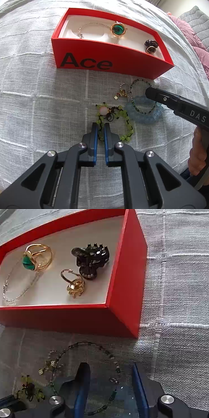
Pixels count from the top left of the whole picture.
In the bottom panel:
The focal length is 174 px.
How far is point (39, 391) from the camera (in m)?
0.146
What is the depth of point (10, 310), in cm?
11.5
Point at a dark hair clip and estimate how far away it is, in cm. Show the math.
Location: (91, 260)
Edges: (77, 266), (109, 253)
Size in pixels = sqrt((109 - 77)^2 + (266 - 253)^2) = 35 px
Actual size: about 2.3 cm
Depth = focal length * actual size / size in pixels = 174 * 2.3 / 35 = 11.4 cm
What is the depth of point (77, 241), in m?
0.134
